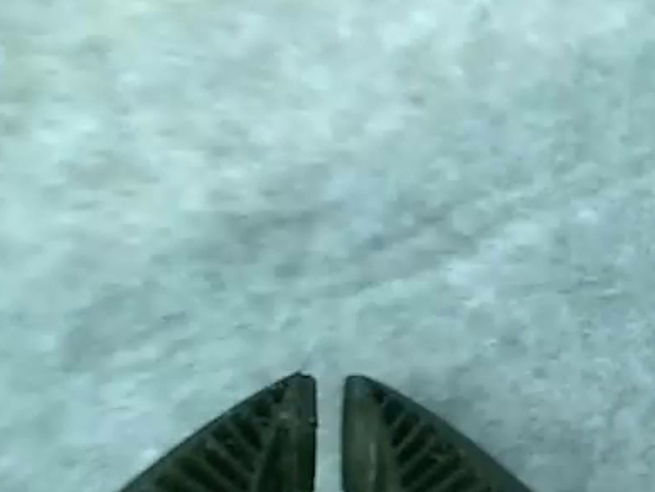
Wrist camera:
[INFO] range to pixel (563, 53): 4.7 in
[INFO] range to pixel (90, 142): 5.2 in
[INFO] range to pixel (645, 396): 5.3 in
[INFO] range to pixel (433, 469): 3.8 in
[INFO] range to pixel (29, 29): 5.0 in
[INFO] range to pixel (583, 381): 5.3 in
